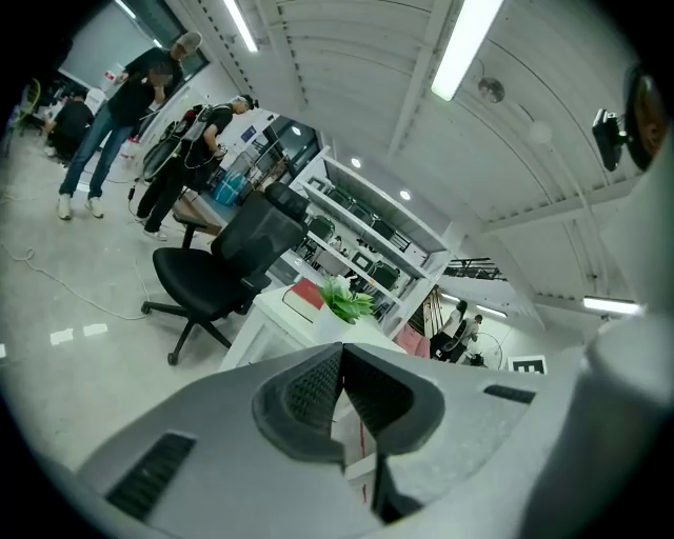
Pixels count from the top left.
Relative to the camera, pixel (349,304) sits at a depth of 0.39 meters.
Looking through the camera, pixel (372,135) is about 2.04 meters away.
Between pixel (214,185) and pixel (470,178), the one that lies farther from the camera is pixel (214,185).
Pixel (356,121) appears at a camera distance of 1.94 meters.
